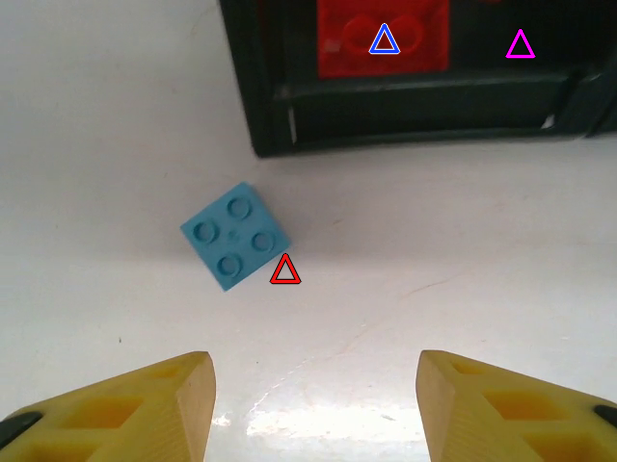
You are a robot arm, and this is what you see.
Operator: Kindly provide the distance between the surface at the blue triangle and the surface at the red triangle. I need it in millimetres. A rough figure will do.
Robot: About 98 mm.
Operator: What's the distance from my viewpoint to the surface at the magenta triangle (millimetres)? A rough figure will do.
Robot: About 154 mm.
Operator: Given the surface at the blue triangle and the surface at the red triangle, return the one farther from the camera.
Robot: The surface at the red triangle.
